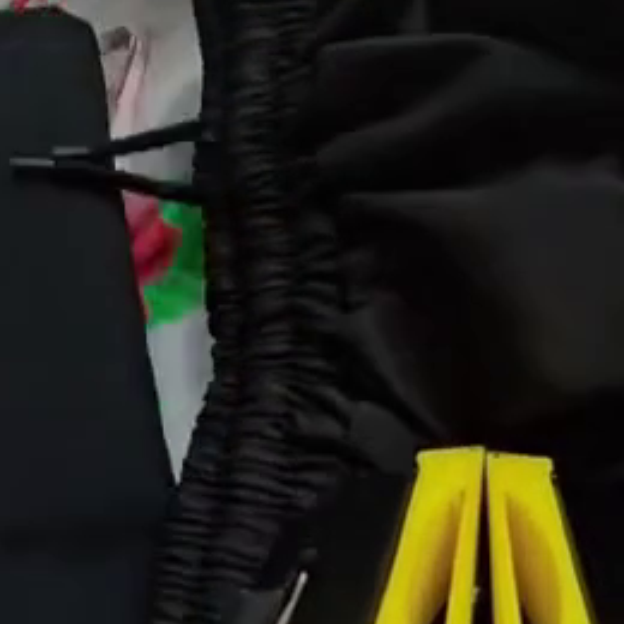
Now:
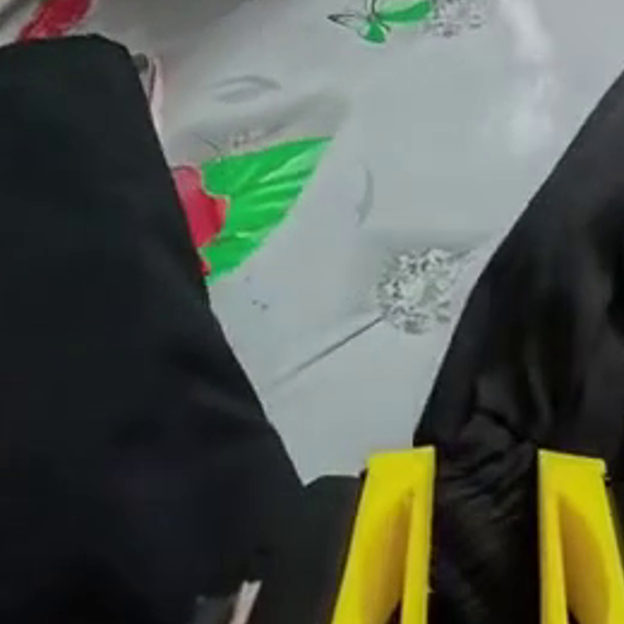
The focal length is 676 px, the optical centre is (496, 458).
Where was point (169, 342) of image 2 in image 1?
[74, 423]
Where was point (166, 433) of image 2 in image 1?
[58, 541]
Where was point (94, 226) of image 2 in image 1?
[9, 260]
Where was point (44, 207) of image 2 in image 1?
out of view
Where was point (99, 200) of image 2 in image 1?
[21, 225]
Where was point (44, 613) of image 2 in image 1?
out of view
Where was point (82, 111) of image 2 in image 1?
[23, 105]
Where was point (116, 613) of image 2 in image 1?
out of view
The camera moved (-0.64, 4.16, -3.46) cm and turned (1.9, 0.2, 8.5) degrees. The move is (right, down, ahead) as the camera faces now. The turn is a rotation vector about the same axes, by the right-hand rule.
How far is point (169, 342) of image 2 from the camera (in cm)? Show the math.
Match in image 1: (74, 423)
Lens distortion: too large to triangulate
Estimated depth ≈ 16.7 cm
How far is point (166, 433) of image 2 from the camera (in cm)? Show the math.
Match in image 1: (58, 541)
Lens distortion: too large to triangulate
Estimated depth ≈ 15.9 cm
